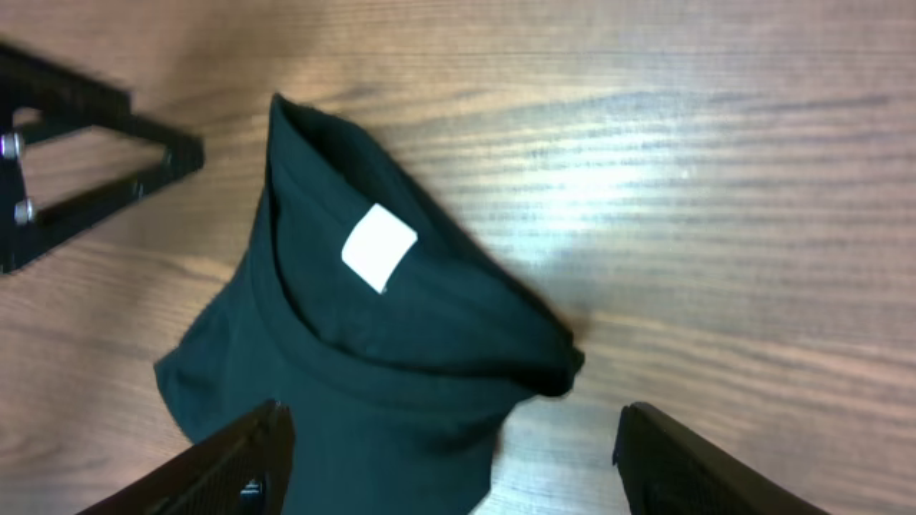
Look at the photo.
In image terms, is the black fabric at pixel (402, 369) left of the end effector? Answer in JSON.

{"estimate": true}

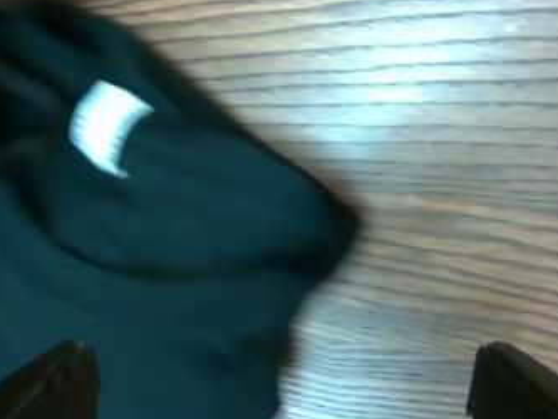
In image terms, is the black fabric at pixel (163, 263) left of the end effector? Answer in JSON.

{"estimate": true}

